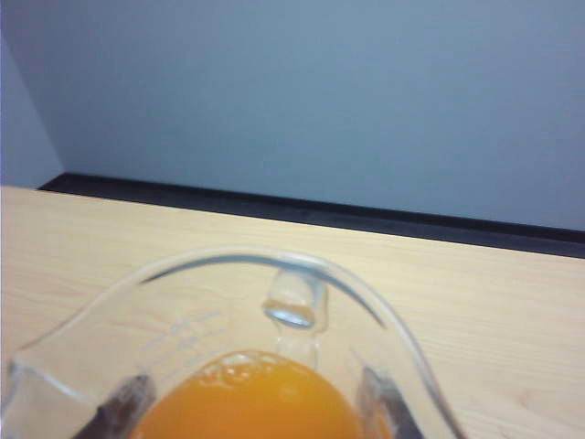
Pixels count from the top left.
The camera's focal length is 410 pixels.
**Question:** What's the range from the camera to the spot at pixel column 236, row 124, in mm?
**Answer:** 1730 mm

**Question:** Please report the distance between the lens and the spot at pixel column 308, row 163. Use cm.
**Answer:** 176.0 cm

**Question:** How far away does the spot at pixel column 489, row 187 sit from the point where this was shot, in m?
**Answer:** 1.635 m

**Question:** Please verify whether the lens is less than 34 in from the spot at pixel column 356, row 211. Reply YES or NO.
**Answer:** NO

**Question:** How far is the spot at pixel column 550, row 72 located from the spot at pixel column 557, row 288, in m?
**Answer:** 1.189 m

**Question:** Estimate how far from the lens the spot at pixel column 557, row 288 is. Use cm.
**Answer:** 42.1 cm

